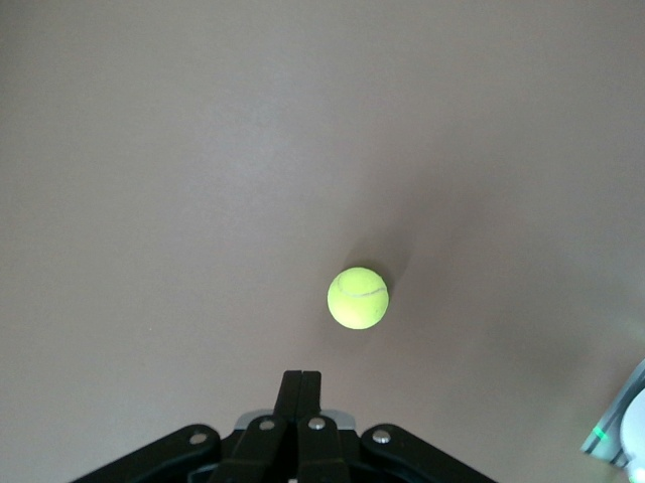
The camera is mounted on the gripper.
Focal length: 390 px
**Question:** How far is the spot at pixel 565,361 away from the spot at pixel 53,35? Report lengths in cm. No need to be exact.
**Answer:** About 69 cm

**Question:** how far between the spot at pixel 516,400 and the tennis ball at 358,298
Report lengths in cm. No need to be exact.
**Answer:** About 27 cm

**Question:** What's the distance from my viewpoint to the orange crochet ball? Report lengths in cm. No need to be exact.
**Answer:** Not found

